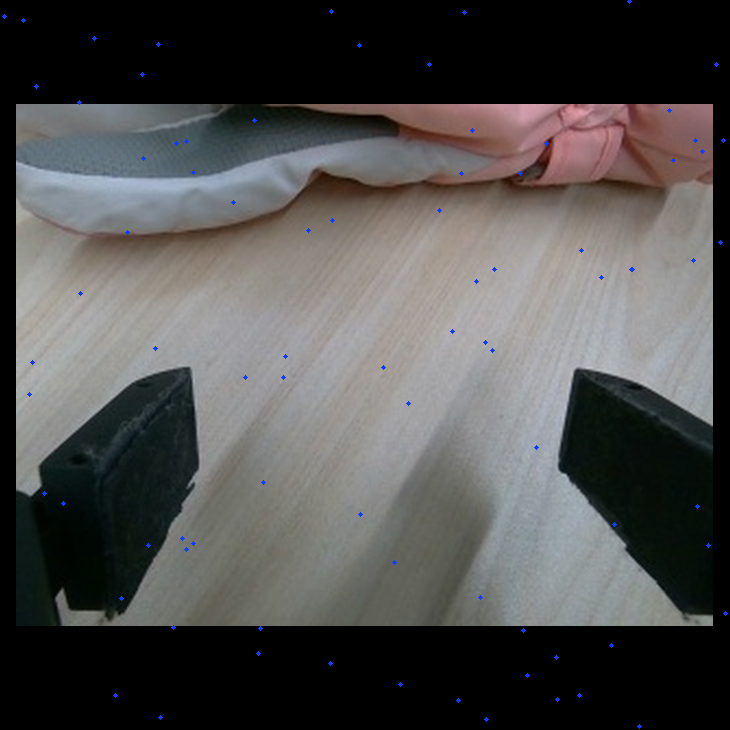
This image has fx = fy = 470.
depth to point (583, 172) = 14.6 cm
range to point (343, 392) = 12.6 cm
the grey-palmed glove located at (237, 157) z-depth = 12.3 cm
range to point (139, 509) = 6.9 cm
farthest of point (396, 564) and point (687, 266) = point (687, 266)
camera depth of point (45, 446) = 11.0 cm
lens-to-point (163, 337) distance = 12.5 cm
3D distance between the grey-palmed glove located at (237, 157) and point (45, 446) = 8.8 cm
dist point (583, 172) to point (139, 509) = 14.9 cm
